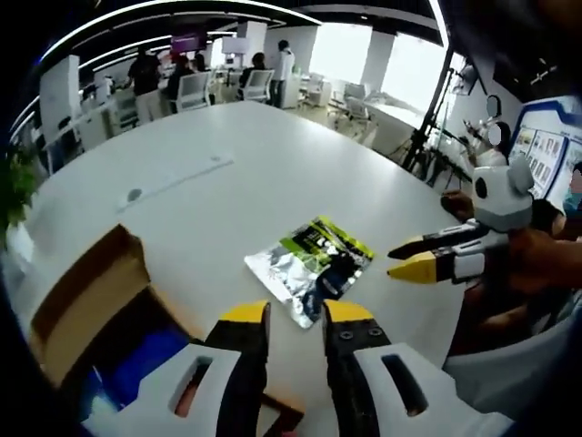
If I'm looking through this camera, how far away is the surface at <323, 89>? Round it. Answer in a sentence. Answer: It's 145 in away.
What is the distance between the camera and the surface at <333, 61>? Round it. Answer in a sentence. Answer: Its depth is about 147 in.
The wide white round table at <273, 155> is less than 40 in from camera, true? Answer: Yes
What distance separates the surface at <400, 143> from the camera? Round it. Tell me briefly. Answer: Maybe 74 in.
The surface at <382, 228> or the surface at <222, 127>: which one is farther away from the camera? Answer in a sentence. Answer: It would be the surface at <222, 127>.
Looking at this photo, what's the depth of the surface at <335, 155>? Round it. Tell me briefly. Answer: 21 in or so.
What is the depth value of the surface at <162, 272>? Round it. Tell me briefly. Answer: Roughly 8 in.
